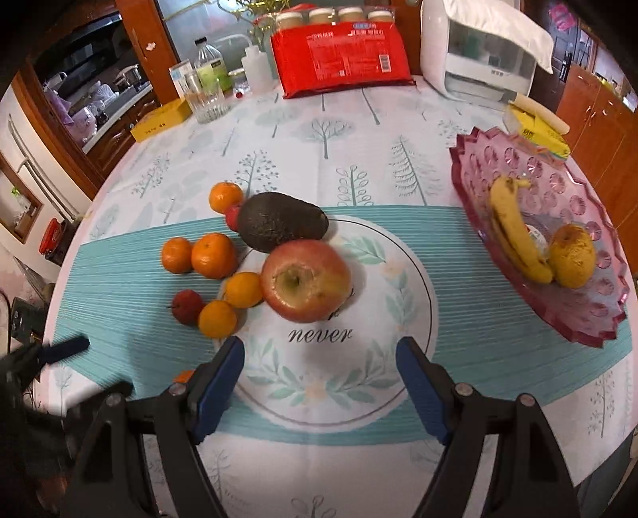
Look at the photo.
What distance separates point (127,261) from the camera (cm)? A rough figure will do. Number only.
27
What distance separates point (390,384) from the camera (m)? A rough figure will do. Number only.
0.17
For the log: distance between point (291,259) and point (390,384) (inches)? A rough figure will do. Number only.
5
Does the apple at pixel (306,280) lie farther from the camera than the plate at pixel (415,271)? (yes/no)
No.
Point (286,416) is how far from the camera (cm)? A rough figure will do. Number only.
17
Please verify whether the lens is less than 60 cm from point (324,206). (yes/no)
Yes.
